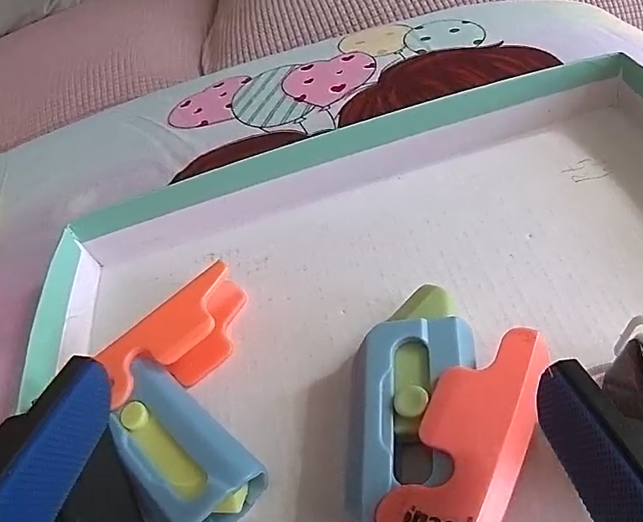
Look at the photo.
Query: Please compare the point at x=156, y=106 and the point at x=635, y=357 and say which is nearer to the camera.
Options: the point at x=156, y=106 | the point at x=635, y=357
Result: the point at x=635, y=357
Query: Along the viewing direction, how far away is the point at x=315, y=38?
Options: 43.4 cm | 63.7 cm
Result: 43.4 cm
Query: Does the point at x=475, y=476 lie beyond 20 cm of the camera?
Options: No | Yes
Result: No
